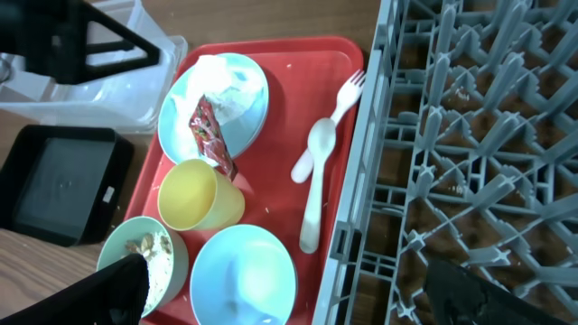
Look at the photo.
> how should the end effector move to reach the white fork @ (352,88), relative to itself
Right 0.077 metres, then up 0.005 metres, then forward 0.283 metres.
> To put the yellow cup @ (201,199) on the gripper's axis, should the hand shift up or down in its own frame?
Down.
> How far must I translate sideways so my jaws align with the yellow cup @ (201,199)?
Left 0.105 metres.
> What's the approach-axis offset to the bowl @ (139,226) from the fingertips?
0.243 metres.
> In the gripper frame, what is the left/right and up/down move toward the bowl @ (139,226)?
Left 0.196 metres, then down 0.167 metres.
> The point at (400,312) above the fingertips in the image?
No.
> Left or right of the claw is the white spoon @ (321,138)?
Right.
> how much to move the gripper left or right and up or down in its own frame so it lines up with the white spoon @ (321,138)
Right 0.040 metres, then down 0.047 metres.
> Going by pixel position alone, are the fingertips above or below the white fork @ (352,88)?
Below.
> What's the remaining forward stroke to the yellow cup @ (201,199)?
0.234 metres.
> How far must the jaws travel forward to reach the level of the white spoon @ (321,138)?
0.254 metres.
